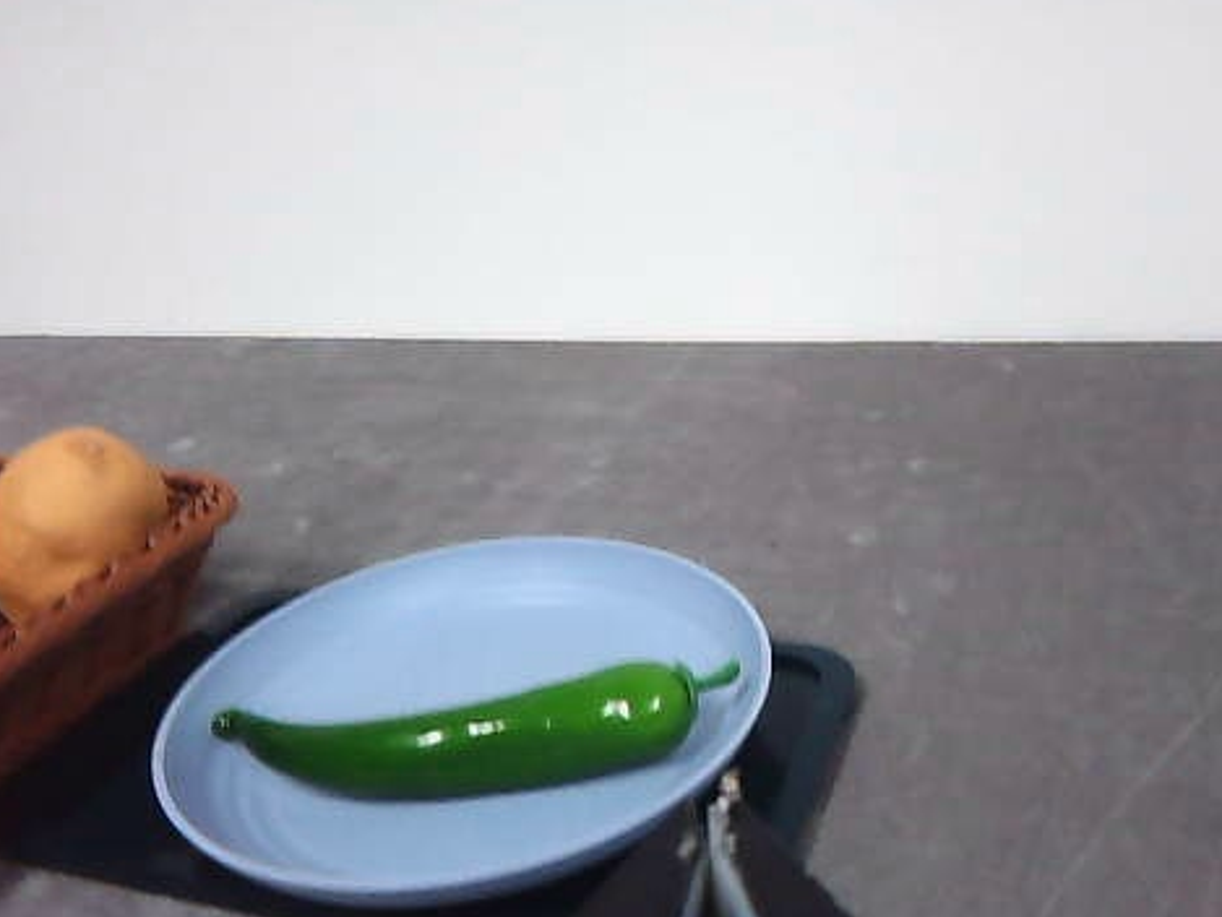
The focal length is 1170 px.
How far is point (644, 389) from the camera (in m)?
0.71
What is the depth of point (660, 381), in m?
0.72
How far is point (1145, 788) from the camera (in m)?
0.36
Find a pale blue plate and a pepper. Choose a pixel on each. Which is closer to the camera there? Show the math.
Pale blue plate: pixel (454, 623), depth ≈ 45.8 cm
Pepper: pixel (611, 720), depth ≈ 36.2 cm
Depths: 36.2 < 45.8
Closer: pepper
